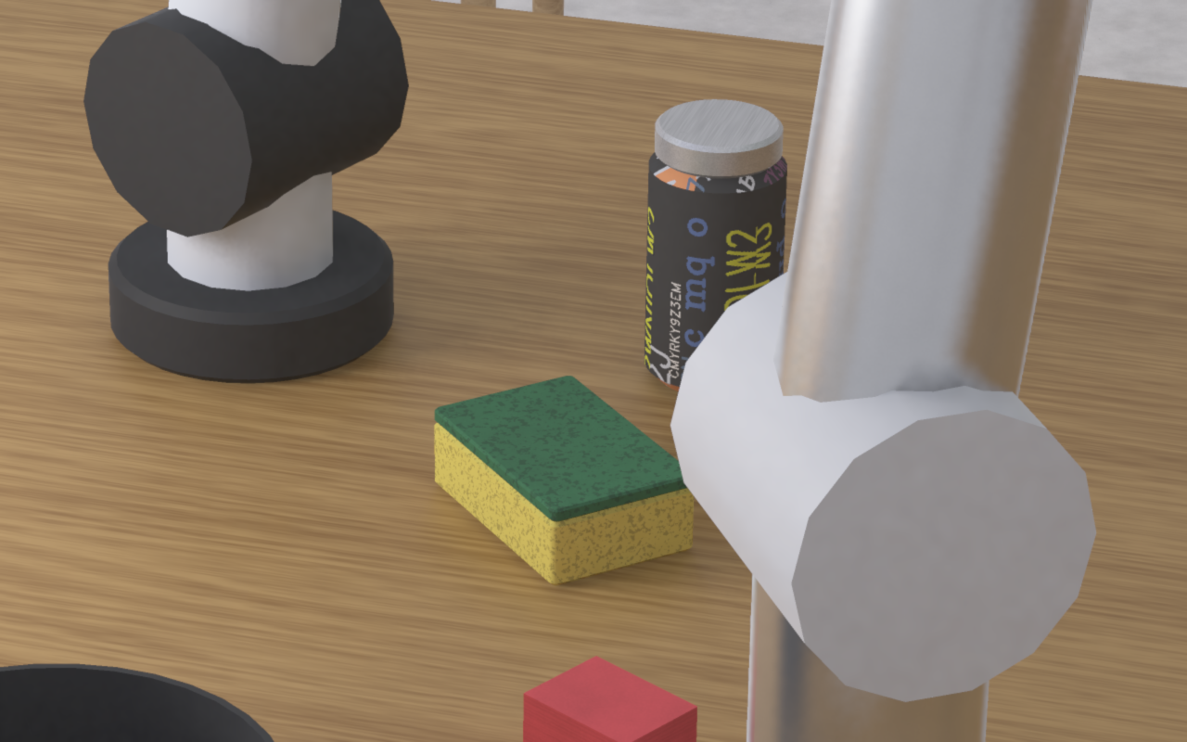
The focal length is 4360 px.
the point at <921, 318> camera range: 5 feet
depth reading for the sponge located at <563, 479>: 6 feet
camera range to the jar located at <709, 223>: 6 feet
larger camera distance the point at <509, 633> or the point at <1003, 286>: the point at <509, 633>
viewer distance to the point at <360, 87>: 6 feet
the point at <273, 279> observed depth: 6 feet
